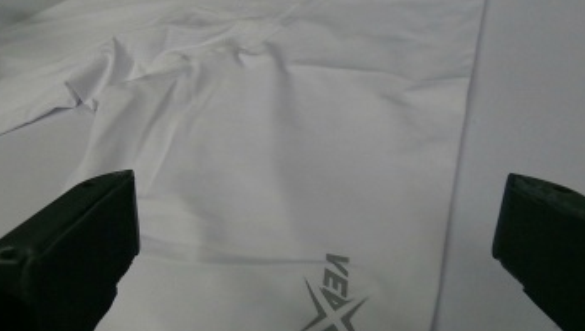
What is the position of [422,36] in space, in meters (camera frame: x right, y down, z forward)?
(0.086, -0.086, 0.241)

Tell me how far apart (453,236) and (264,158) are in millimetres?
97

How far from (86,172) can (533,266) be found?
0.669 feet

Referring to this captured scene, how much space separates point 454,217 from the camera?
15.7cm

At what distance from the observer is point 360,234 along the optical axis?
159 millimetres

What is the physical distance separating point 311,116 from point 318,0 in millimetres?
136

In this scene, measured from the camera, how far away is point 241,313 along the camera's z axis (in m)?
0.146

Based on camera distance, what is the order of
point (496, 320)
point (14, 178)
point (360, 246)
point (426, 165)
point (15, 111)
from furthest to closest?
point (15, 111)
point (14, 178)
point (426, 165)
point (360, 246)
point (496, 320)

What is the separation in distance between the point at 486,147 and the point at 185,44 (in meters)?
0.214

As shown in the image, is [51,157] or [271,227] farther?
[51,157]

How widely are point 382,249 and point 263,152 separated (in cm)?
8.2

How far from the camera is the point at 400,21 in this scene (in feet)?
0.842

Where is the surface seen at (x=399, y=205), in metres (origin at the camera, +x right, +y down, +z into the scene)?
(0.047, 0.018, 0.165)

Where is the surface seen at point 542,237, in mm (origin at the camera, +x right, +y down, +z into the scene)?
(52, 15, 77)

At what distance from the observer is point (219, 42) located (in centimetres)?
27.1

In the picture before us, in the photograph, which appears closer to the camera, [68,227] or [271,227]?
[68,227]

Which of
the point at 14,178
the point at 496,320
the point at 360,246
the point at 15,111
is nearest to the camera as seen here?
the point at 496,320

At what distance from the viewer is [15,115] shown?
0.270 metres

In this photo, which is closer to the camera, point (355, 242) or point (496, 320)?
point (496, 320)

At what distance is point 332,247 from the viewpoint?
0.158 metres

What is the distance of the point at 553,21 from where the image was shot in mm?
228

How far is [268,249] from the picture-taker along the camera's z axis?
162mm
